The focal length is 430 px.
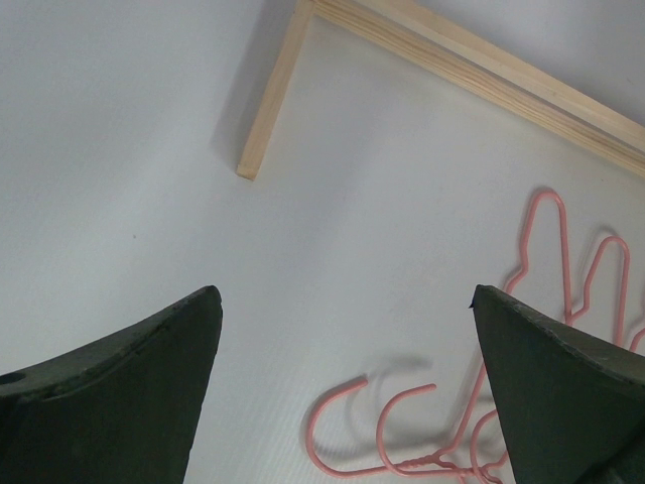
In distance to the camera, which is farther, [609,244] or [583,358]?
[609,244]

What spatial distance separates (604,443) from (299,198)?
239 millimetres

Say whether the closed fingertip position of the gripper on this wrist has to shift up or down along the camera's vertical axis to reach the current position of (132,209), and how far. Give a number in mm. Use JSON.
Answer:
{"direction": "up", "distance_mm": 38}

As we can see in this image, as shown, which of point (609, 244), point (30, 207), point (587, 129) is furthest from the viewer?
point (609, 244)

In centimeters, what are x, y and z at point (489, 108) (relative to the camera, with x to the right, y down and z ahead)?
(13.7, -10.9, 34.5)

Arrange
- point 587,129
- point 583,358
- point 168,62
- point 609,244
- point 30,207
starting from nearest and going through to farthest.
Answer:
point 583,358
point 30,207
point 168,62
point 587,129
point 609,244

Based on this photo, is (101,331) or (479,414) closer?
(101,331)

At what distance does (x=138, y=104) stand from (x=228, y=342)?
6.11 inches

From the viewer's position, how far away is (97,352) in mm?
94

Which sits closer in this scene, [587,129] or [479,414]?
[479,414]

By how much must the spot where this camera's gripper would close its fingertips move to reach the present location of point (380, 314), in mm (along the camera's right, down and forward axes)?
(31, 31, 147)

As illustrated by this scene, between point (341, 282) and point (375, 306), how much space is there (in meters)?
0.029

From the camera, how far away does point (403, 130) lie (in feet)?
1.052

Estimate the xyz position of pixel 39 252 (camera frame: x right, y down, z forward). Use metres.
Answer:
(-0.155, 0.006, 0.247)

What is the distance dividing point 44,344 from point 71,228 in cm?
6.4

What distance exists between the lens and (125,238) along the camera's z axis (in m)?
0.259

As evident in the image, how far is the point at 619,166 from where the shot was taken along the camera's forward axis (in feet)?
1.241

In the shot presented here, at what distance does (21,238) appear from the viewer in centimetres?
24.6

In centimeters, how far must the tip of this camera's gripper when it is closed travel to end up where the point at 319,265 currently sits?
14.0

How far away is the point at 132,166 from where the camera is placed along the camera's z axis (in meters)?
0.266

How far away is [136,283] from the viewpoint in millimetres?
257

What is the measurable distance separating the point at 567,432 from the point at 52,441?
9.1 cm

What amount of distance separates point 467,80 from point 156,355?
1.022ft

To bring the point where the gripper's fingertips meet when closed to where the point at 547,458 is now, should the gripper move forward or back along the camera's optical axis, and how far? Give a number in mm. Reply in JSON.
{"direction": "back", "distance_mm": 57}

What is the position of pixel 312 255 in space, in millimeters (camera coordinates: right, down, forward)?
(-6, 9, 288)

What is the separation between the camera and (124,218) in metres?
0.261

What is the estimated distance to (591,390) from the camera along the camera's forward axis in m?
0.074
